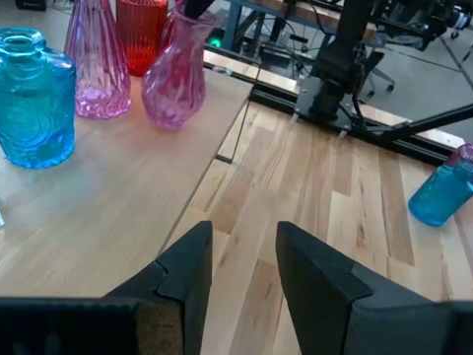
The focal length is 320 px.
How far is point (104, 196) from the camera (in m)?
0.25
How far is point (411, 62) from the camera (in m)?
4.04
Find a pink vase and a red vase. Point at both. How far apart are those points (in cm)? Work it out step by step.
Pink vase: at (172, 90), depth ≈ 28.6 cm
Red vase: at (137, 38), depth ≈ 37.4 cm
Gap in the image plane ≈ 10.2 cm
Depth gap = 37.4 − 28.6 = 8.8 cm
Distance = √(gap in the image plane² + depth gap²) = √(10.2² + 8.8²) = 13.5 cm
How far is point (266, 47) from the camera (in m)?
2.73
